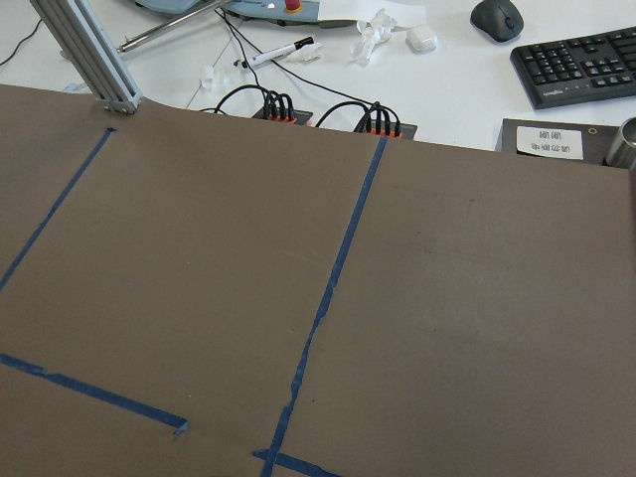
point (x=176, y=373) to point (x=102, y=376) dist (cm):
8.1
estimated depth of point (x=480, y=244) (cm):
50.3
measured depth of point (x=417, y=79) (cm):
79.6
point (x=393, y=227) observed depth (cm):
53.0
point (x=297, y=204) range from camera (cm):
56.6
